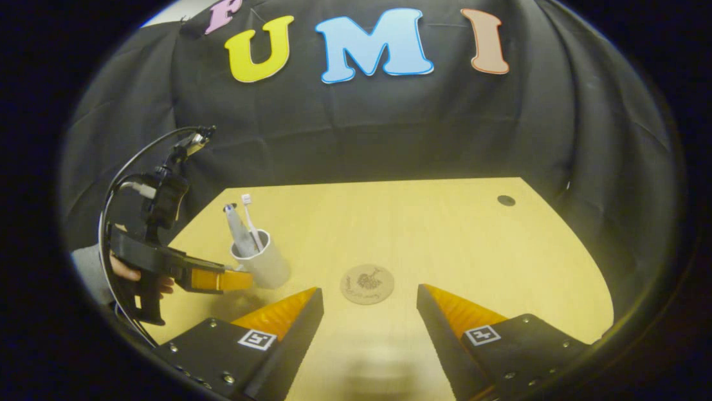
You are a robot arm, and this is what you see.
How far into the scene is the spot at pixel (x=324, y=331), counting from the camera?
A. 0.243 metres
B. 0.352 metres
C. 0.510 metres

A

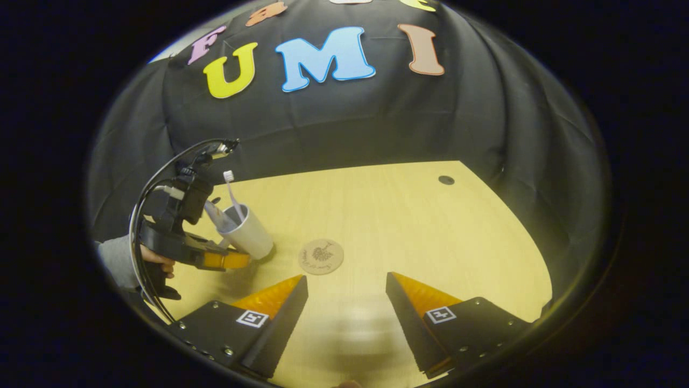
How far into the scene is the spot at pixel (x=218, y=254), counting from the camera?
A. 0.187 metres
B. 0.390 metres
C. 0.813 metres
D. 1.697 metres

A

